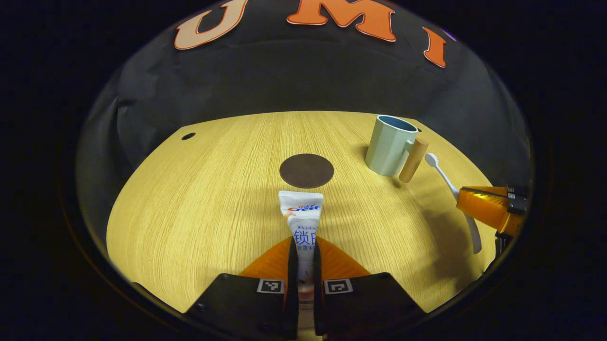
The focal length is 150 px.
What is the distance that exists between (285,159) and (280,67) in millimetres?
366

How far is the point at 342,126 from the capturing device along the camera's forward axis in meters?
0.38

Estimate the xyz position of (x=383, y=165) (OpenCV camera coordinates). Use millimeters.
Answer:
(127, -18, 223)

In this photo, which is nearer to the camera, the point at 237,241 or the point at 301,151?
the point at 237,241

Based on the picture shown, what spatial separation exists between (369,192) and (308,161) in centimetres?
11.4

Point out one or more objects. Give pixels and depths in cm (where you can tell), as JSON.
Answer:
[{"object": "round wooden handle", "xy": [414, 160], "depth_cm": 16.4}, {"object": "white toothbrush", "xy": [443, 173]}, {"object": "dark brown round coaster", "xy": [306, 170], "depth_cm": 23.8}]

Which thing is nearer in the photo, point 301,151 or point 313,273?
point 313,273

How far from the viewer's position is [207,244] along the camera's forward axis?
0.14 metres

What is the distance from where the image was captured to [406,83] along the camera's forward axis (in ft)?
1.25

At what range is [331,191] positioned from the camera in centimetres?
20.8

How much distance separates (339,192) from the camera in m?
0.21

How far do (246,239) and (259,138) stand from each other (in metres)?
0.25

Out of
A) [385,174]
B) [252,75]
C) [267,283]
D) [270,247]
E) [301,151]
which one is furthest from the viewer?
[252,75]

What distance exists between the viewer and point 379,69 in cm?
36.8

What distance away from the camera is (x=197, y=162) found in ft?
0.82

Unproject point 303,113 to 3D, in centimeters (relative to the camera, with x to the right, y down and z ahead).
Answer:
(-0.6, -22.0, 44.6)

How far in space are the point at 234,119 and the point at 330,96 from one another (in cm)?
33.3

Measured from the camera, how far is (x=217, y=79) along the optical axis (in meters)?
0.34
